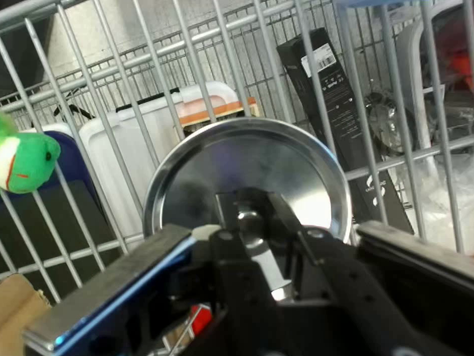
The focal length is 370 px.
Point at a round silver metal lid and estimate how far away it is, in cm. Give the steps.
Position in the image: (249, 152)
Endpoints: (154, 176), (345, 180)
Apparent size = √((345 - 154)² + (180 - 176)²) = 191 px
True size ≈ 9.6 cm
Distance = focal length × true size / apparent size = 370 × 9.6 / 191 = 18.6 cm
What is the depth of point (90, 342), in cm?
8.4
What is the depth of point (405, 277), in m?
0.111
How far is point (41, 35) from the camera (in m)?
0.876
